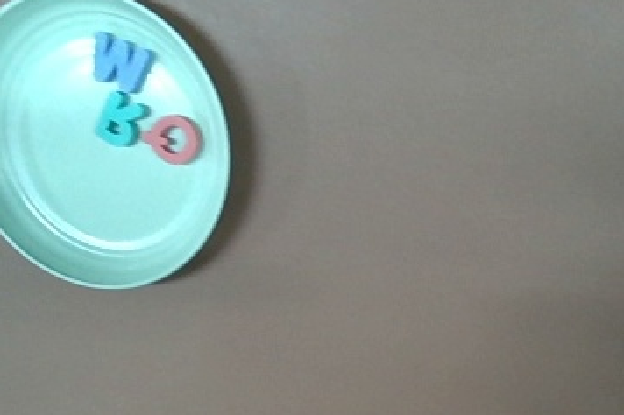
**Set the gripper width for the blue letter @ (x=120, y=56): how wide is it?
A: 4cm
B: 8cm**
A: 4cm

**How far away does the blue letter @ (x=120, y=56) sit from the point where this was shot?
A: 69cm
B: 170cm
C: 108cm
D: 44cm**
D: 44cm

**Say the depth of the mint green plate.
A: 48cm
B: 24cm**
A: 48cm

